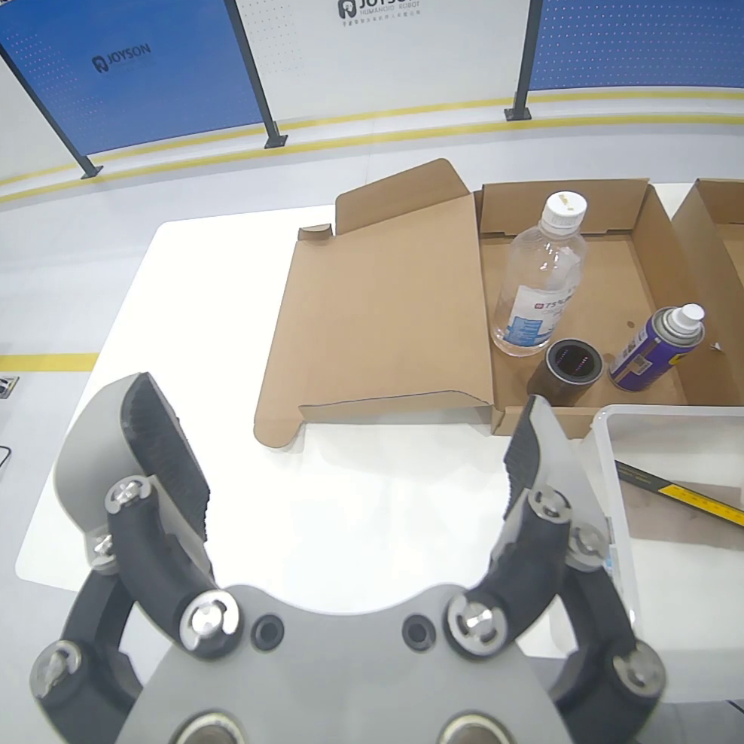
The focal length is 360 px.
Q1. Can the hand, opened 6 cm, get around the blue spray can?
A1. yes

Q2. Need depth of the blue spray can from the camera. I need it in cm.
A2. around 31.0 cm

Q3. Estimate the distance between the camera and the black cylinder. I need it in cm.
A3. around 34.8 cm

